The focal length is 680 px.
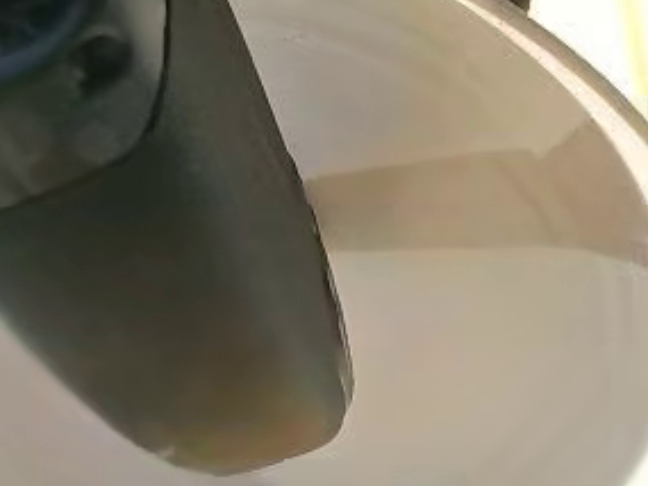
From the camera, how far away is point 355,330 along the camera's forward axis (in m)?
0.150

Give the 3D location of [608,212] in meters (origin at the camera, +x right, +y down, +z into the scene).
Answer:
(0.045, -0.005, 0.108)

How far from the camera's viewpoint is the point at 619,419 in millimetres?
135

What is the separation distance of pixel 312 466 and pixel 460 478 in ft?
0.119

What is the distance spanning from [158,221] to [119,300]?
1.1 centimetres

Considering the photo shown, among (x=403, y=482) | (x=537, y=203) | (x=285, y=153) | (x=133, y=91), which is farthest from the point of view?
(x=403, y=482)

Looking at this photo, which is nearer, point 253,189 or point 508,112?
point 253,189

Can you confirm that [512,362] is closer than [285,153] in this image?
No

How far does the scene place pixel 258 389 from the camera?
82 mm

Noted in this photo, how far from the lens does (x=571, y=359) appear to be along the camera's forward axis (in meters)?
0.134

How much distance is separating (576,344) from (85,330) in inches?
3.77

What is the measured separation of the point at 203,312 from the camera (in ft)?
0.232

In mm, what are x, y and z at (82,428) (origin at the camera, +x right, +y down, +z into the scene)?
(-59, 45, 171)

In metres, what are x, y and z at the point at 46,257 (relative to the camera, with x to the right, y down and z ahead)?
(-0.025, 0.001, 0.061)

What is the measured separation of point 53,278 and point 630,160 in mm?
79

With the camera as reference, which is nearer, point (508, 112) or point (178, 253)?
point (178, 253)

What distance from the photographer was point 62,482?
0.171m

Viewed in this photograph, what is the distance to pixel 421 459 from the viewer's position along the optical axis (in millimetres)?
161

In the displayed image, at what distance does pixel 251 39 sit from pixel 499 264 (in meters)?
0.062

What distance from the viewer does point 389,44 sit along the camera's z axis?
9.8 centimetres

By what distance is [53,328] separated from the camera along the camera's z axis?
0.068m

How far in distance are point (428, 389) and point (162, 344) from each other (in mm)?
91

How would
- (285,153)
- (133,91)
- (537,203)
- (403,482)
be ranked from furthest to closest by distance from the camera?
(403,482), (537,203), (285,153), (133,91)
